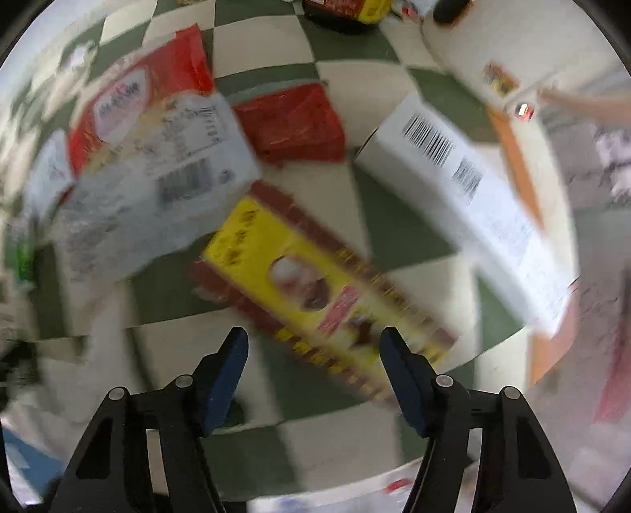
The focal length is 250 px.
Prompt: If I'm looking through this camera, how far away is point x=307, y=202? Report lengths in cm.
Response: Roughly 15.4 centimetres.

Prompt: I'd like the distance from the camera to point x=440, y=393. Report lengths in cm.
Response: The depth is 5.9 centimetres.

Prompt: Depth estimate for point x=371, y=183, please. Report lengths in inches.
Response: About 6.3 inches from the camera.

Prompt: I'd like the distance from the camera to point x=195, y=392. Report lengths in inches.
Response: Estimated at 2.4 inches.

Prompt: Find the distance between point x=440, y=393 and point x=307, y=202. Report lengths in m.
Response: I get 0.128 metres.

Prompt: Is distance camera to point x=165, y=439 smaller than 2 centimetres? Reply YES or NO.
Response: NO

